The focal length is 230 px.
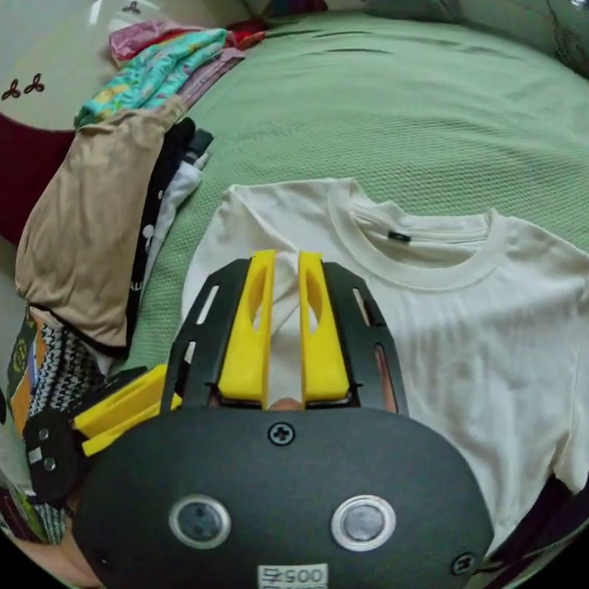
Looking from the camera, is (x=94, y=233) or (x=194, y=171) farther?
(x=194, y=171)

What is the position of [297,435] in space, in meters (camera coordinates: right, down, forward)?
(0.001, 0.034, 0.050)

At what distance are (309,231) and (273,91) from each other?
0.394 meters

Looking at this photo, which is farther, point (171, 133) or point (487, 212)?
point (171, 133)

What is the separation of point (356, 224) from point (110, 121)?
437 mm

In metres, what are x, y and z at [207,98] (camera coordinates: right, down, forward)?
(-0.249, -0.550, 0.459)

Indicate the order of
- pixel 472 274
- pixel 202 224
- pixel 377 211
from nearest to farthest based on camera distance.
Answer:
1. pixel 472 274
2. pixel 377 211
3. pixel 202 224

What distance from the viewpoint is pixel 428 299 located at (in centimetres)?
18.5

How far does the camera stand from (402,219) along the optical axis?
21.3 centimetres

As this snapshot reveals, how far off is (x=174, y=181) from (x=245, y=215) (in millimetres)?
149

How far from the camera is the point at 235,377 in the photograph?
67mm

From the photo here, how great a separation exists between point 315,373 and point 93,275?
33.9 cm

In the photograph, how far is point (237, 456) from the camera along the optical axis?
0.149 feet

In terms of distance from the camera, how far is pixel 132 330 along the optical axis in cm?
30.0

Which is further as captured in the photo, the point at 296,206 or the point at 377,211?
the point at 296,206

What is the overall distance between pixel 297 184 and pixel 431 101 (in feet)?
0.934

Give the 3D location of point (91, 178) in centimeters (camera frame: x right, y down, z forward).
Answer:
(-30.0, -15.7, 22.0)

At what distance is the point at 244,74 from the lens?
17.83 inches

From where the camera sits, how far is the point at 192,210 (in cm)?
30.1

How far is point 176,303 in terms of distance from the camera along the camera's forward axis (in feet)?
0.911

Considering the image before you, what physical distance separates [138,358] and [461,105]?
653mm

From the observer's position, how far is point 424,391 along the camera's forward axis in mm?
177

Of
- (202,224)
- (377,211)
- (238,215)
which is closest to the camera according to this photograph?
(377,211)
